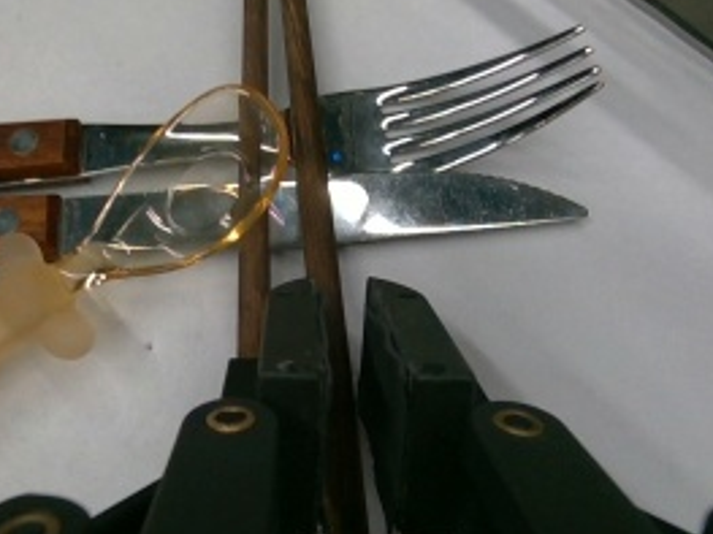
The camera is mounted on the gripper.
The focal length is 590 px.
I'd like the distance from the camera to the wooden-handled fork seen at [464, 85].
about 5.3 inches
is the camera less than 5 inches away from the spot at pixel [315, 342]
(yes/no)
yes
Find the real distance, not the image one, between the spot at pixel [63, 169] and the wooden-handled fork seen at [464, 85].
about 3.5 inches
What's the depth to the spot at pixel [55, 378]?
about 4.3 inches
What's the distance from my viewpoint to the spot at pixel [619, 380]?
about 4.8 inches
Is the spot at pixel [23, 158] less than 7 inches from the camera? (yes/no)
yes
